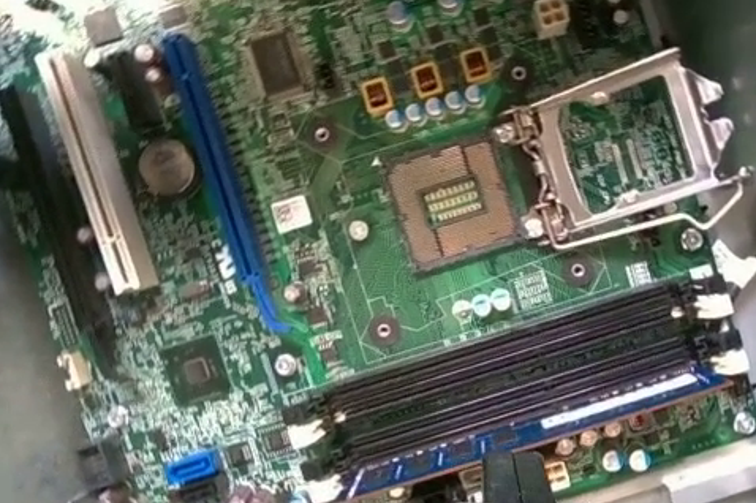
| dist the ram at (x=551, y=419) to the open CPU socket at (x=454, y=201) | 3.3 inches |
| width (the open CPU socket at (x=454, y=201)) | 1.6 inches |
